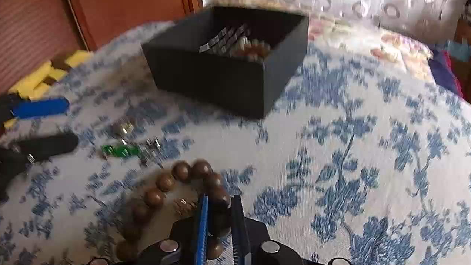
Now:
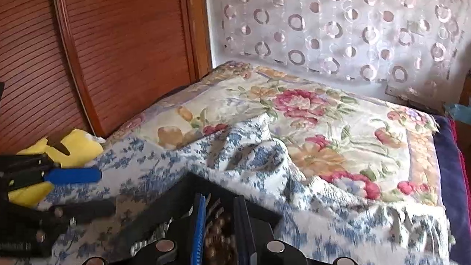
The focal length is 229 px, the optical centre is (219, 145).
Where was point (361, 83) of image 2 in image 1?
[354, 19]
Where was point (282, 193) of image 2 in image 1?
hidden
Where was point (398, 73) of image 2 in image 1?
[390, 10]
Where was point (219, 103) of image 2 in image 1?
hidden
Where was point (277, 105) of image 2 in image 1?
hidden
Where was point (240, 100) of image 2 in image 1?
hidden
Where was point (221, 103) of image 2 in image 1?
hidden
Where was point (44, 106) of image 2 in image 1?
[44, 42]
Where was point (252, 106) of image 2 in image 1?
hidden
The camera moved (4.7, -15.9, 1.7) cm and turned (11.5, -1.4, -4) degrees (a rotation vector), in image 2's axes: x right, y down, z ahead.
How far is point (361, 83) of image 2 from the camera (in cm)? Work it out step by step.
Match in image 1: (354, 19)
Lens distortion: too large to triangulate
Depth by eye ≈ 162.8 cm
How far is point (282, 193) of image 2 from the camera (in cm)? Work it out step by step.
Match in image 1: hidden, so can't triangulate
Depth by eye ≈ 57.9 cm
